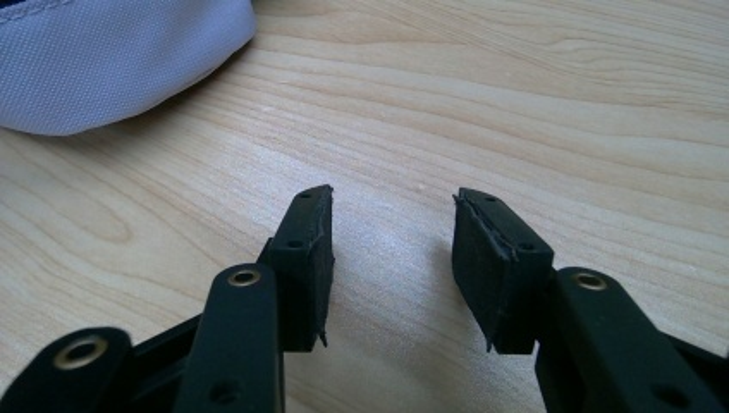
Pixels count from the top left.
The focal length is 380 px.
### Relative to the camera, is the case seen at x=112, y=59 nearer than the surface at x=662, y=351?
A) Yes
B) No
B

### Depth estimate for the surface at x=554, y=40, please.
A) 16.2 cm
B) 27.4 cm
A

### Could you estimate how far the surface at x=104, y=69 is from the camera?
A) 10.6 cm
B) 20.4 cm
A

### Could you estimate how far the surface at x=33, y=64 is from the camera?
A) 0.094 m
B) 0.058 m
A

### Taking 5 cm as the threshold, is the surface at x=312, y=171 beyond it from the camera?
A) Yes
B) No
A

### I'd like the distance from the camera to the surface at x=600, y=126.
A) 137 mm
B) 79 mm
A

